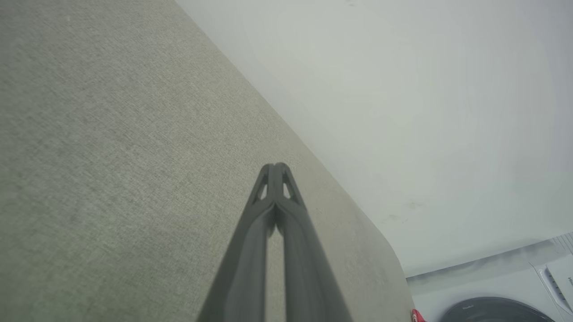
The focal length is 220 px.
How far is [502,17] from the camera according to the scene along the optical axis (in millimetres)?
487

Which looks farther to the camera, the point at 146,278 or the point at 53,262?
the point at 146,278

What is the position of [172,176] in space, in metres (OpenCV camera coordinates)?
(-0.100, 0.020, 0.190)

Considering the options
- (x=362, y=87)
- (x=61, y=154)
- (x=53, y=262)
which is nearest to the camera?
(x=53, y=262)

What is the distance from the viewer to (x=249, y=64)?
61.1 centimetres

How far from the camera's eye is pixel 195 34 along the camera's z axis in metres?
0.341

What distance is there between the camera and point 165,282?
0.500 feet

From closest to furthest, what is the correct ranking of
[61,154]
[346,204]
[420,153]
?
[61,154] < [346,204] < [420,153]

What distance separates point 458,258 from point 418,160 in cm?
68.0

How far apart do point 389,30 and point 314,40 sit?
0.608ft

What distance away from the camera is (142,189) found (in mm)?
167

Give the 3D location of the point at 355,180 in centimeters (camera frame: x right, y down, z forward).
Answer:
(25.2, 9.7, 81.3)

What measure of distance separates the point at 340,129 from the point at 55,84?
645 mm

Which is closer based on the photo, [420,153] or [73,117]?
[73,117]

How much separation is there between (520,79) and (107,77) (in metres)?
0.879

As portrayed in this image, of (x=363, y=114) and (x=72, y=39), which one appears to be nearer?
(x=72, y=39)

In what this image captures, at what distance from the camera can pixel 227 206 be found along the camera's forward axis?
221 mm

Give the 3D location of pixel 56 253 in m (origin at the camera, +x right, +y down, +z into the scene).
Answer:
(-0.133, 0.058, 0.117)

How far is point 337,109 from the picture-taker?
0.662 metres

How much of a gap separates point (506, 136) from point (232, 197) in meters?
0.856

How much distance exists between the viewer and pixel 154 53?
0.244 m

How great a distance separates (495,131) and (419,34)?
0.404 metres

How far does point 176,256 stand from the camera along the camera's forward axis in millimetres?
164
